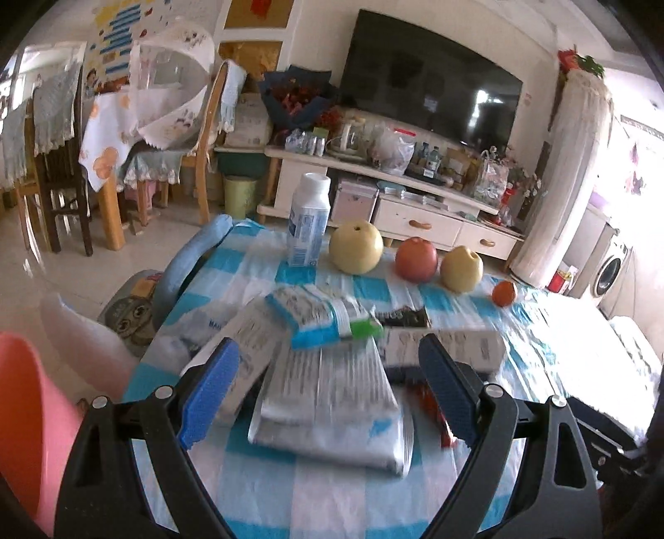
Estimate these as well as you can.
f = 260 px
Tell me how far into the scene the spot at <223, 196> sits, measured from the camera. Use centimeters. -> 144.7 cm
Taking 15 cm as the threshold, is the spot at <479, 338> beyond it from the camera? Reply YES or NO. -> YES
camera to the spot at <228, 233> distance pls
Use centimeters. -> 42.3 cm
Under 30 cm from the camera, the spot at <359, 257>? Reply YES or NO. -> NO
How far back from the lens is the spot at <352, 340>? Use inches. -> 7.5 in
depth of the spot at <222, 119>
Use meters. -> 1.028 m
